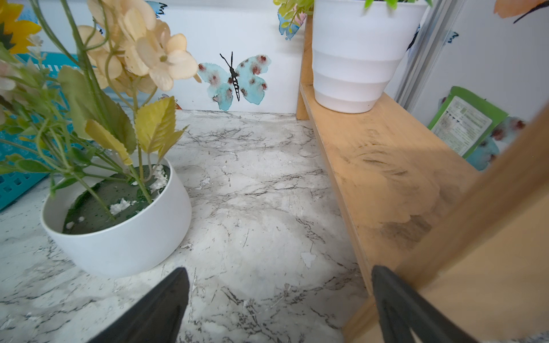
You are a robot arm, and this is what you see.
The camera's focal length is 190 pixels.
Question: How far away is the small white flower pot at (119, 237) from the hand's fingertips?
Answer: 12.8 cm

